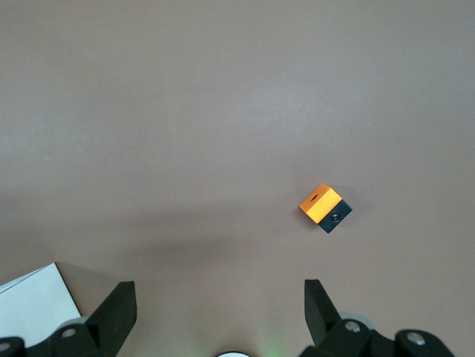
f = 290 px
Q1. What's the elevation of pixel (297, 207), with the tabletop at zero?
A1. Approximately 0.0 inches

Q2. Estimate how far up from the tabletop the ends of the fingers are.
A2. Approximately 18.9 inches

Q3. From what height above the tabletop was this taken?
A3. Approximately 25.0 inches

